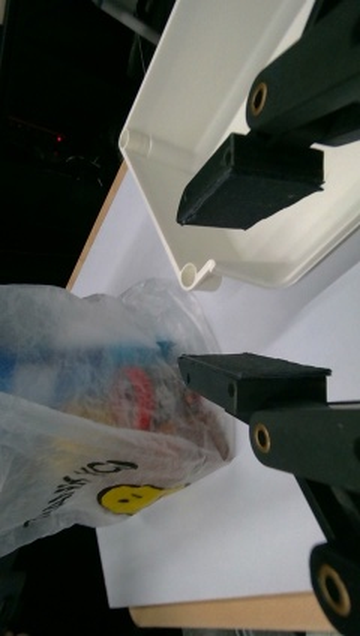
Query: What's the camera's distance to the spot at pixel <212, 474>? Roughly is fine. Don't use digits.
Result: thirty-two centimetres
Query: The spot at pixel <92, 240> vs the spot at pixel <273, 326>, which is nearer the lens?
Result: the spot at pixel <273, 326>
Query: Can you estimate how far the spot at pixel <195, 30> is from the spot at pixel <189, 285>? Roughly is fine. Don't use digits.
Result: twenty-one centimetres
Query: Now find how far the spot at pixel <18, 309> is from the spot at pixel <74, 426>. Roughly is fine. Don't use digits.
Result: nine centimetres
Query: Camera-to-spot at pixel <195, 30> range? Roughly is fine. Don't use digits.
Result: twenty-six centimetres
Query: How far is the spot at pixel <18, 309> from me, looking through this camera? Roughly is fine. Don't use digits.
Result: twenty-three centimetres
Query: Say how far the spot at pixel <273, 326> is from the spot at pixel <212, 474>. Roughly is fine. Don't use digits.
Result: sixteen centimetres
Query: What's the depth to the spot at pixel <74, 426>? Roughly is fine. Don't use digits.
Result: twenty-one centimetres
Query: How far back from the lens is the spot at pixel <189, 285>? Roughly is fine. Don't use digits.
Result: twenty-three centimetres
